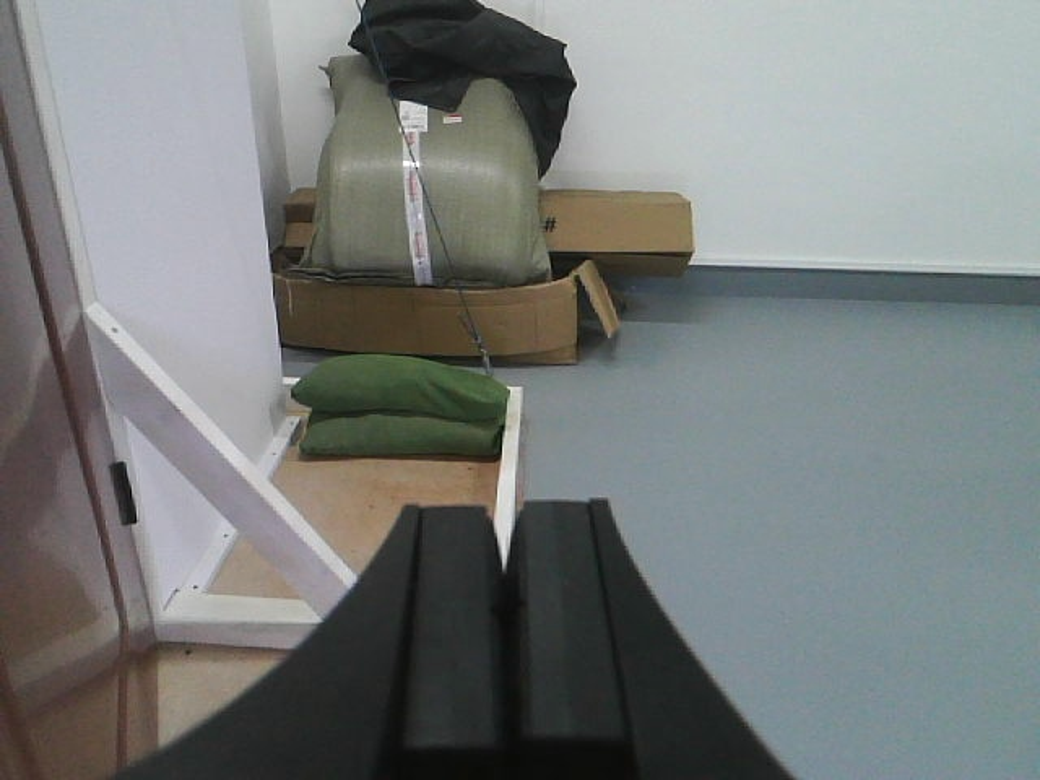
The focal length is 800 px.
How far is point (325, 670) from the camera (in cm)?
8.8
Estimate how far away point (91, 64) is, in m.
1.02
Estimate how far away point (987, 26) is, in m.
2.30
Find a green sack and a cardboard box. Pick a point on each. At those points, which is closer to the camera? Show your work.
Green sack: pixel (348, 382), depth ≈ 174.7 cm
Cardboard box: pixel (629, 231), depth ≈ 233.2 cm
Comparison: 174.7 < 233.2
Closer to the camera: green sack
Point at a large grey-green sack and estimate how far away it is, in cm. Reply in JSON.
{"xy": [478, 158], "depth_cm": 206.9}
